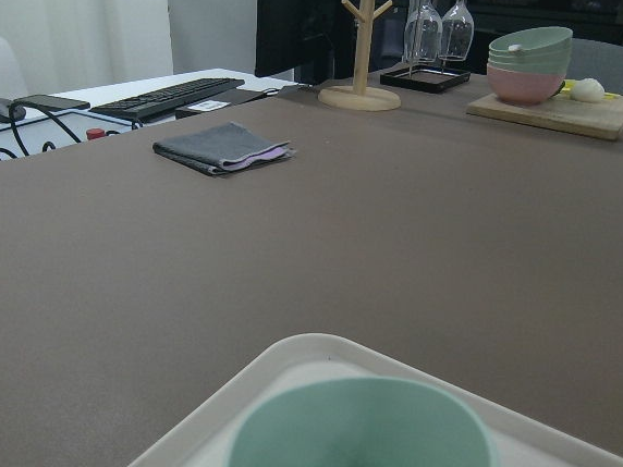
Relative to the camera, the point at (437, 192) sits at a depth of 21.3 in.
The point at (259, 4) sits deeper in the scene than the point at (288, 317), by 21.3 in.
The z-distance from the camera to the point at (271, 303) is 13.5 in.
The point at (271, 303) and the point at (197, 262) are 3.0 in apart.
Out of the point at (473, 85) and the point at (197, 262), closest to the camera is the point at (197, 262).
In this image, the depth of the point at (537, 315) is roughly 13.5 in.
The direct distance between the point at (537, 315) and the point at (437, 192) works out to 8.8 in.
